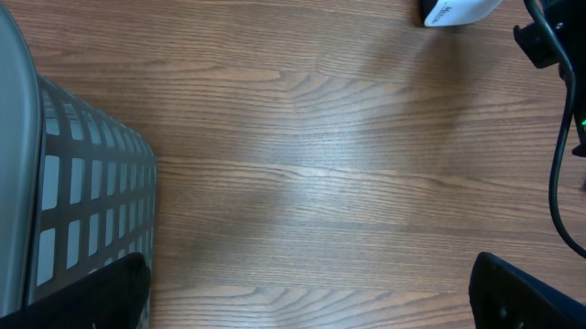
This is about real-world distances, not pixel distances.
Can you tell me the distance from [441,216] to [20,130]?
0.438m

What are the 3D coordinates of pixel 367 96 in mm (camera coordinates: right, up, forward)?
(99, 94, 404)

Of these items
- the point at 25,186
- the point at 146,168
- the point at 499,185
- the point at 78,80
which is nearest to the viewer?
the point at 25,186

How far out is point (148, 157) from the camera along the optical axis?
0.331 m

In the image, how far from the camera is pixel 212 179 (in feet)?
1.262

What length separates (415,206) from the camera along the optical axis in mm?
408

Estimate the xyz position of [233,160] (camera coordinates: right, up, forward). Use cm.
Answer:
(-8.0, 0.7, 38.7)

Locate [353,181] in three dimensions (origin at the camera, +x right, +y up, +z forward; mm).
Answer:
(80, -21, 401)

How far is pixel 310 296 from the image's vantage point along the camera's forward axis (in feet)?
1.296

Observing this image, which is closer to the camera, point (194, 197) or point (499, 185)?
point (194, 197)

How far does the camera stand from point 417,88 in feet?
1.348

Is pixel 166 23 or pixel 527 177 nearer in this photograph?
pixel 166 23

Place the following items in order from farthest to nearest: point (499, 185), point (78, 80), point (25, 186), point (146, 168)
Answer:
point (499, 185) → point (78, 80) → point (146, 168) → point (25, 186)

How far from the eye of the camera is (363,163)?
402 millimetres

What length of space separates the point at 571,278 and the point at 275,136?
47.5 cm

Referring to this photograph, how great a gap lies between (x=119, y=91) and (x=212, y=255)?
0.790ft

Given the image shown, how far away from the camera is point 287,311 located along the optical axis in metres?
0.392

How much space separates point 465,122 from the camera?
41.6 cm

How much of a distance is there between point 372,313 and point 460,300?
128mm

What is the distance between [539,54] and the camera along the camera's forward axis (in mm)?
280

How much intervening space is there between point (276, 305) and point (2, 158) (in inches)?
13.73

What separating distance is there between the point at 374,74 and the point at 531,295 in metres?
0.375
